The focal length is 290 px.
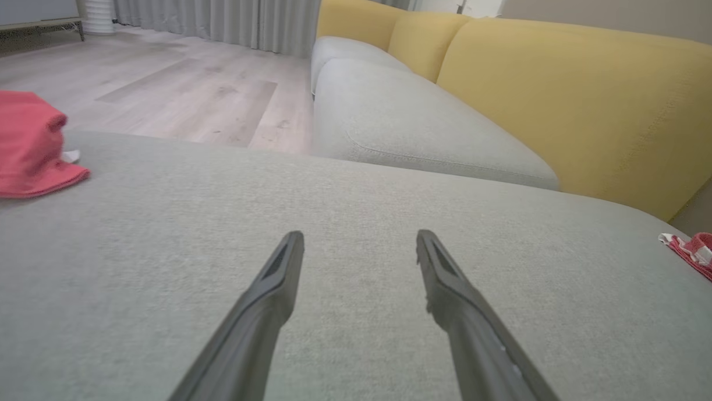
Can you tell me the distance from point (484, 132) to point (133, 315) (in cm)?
76.6

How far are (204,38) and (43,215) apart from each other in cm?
367.2

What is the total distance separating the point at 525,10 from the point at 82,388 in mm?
1879

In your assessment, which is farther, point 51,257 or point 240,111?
point 240,111

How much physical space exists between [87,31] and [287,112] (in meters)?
2.04

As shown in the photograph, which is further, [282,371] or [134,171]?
[134,171]

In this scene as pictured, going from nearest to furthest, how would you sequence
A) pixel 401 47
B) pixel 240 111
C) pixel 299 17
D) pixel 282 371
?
pixel 282 371 → pixel 240 111 → pixel 401 47 → pixel 299 17

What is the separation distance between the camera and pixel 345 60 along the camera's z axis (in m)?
1.29

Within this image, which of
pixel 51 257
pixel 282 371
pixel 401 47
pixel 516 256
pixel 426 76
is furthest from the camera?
pixel 401 47

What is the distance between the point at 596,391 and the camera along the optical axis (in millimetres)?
163

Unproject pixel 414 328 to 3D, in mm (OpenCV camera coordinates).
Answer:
(37, 81, 175)

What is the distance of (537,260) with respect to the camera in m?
0.26

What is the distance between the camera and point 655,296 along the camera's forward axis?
25.5cm

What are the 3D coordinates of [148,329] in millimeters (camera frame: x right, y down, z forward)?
(-110, 68, 145)

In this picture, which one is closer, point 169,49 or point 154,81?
point 154,81

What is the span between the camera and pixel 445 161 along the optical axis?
584mm

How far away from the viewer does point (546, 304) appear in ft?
0.70

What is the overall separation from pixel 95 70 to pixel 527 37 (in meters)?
2.14

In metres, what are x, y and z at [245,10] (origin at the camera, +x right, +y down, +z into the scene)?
(-1.153, -1.987, 3.025)

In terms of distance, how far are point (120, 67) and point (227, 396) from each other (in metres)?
2.34

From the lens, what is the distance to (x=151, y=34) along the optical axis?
2.75 meters

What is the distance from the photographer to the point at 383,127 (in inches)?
24.00

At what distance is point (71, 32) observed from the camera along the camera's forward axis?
7.293 ft
